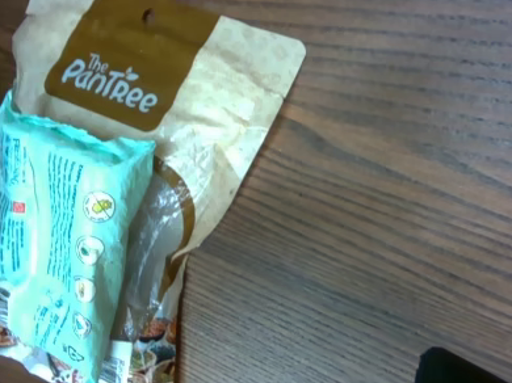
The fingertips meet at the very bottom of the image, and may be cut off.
Question: Operator check: the pale green packet @ (74, 176) left or right of TCP?
Answer: left

Question: Where's the snack bag @ (143, 68) relative to you, gripper frame, all three ways?
Answer: 1.3 inches to the left, then 2.0 inches up, then 5.4 inches forward

Question: I want to know how far the pale green packet @ (74, 176) is from the camera.
Answer: 6.6 inches

Question: Determine the vertical component, in the gripper camera image, of the pale green packet @ (74, 176)'s offset from the gripper's pointing line.
Answer: 0.6 inches up

